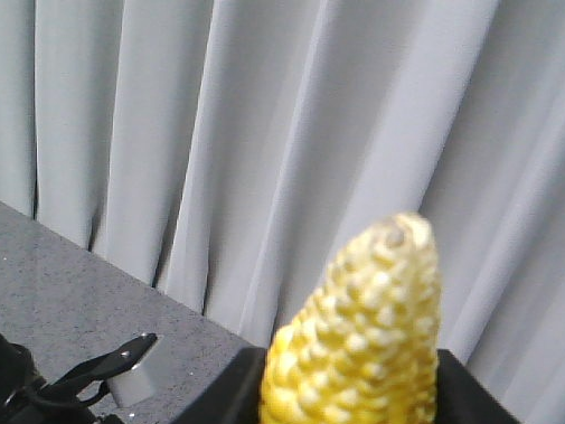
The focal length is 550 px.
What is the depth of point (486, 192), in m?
0.60
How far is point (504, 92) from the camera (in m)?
0.55
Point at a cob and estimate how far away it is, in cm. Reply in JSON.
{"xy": [348, 390], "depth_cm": 9.0}
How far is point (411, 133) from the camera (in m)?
0.57
